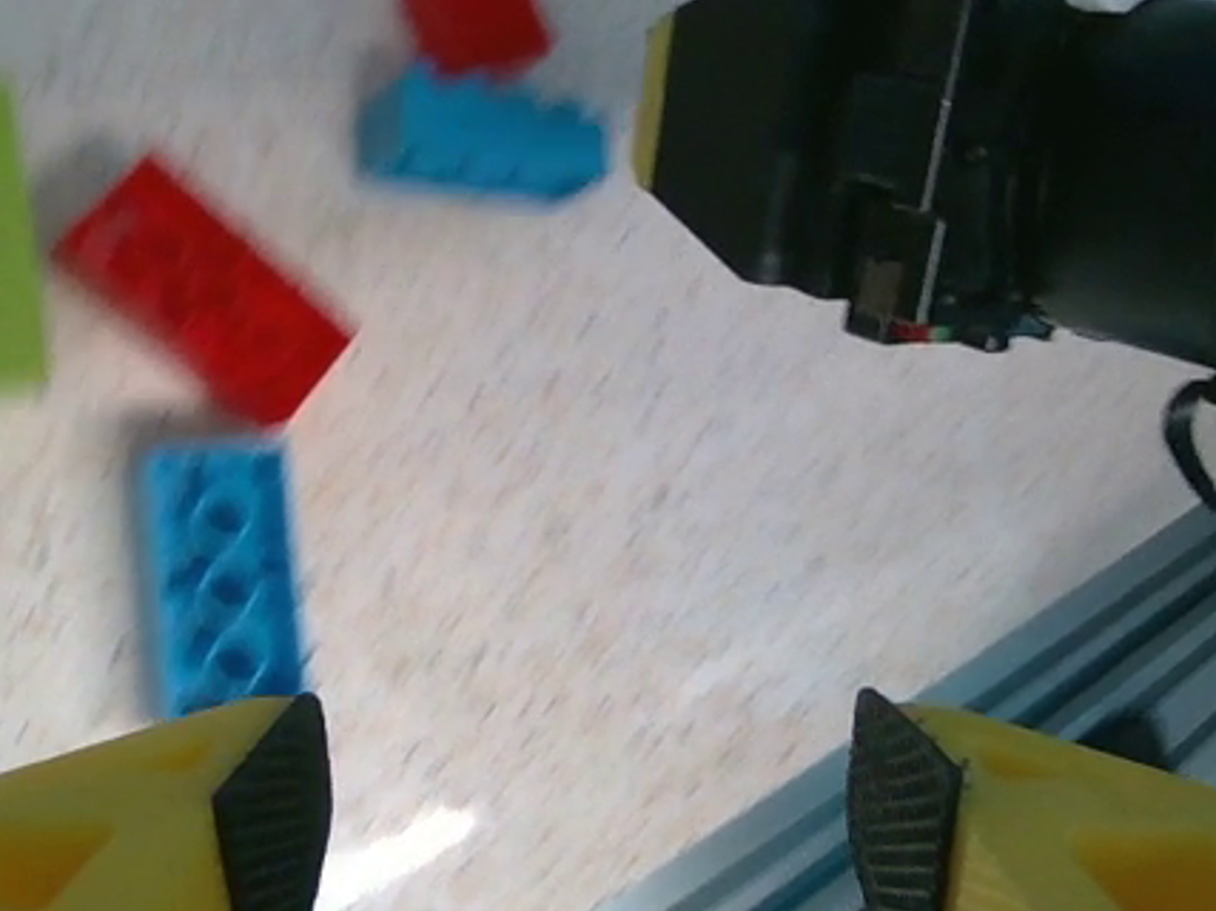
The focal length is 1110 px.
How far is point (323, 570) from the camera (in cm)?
28.0
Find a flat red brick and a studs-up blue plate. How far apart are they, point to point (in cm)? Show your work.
Flat red brick: pixel (200, 286), depth ≈ 25.4 cm
Studs-up blue plate: pixel (220, 570), depth ≈ 24.6 cm
Offset across the image ≈ 6.4 cm
Depth offset = 25.4 - 24.6 = 0.8 cm
Total distance = √(offset across the image² + depth offset²) = √(6.4² + 0.8²) = 6.4 cm
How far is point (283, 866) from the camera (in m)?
0.08
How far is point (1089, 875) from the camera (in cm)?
6.7
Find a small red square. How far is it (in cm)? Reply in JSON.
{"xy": [477, 9], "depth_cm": 30.5}
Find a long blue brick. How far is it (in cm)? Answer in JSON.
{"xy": [482, 135], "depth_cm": 28.9}
